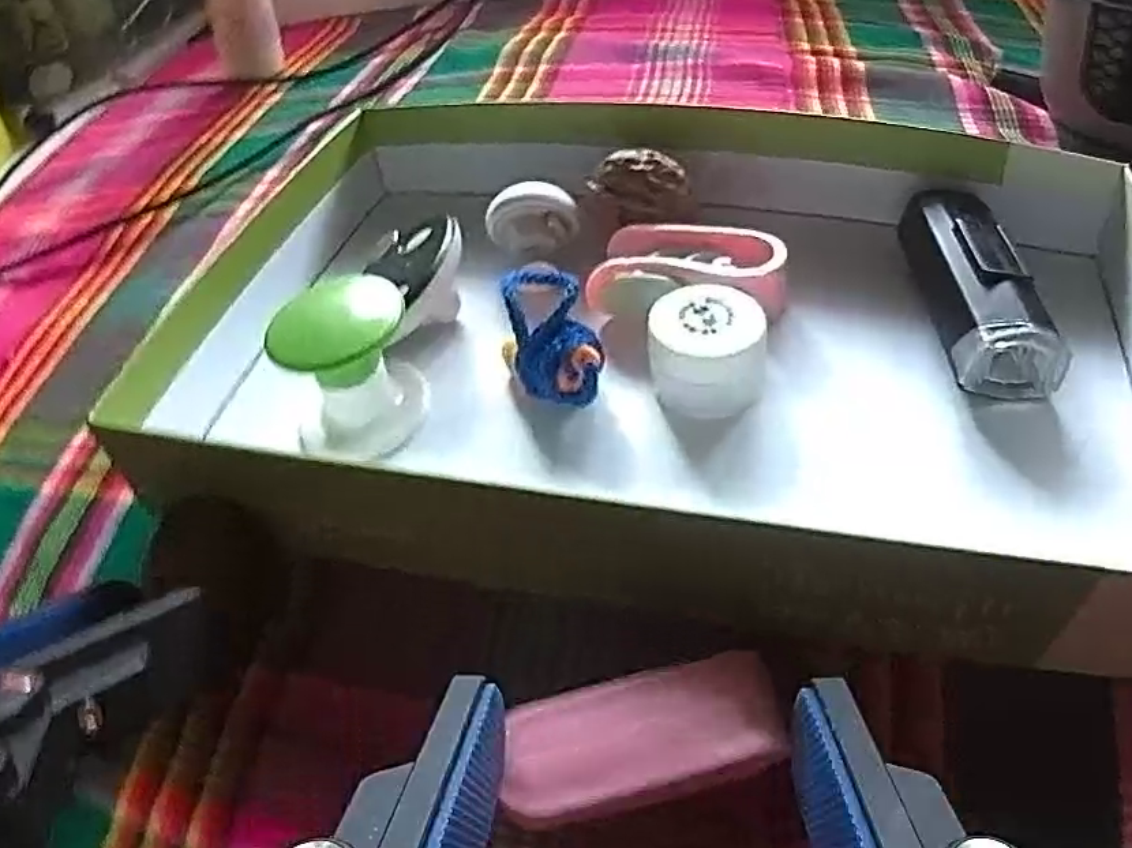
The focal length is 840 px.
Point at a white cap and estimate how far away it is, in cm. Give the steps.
Pixel: (703, 334)
Edge pixels: (707, 284), (707, 417)
Size in the image = 417 − 284 = 133 px
Real size ≈ 3.2 cm
Depth = focal length × real size / size in the image = 840 × 3.2 / 133 = 20.2 cm
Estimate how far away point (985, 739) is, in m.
0.141
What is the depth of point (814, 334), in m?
0.209
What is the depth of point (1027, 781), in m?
0.135
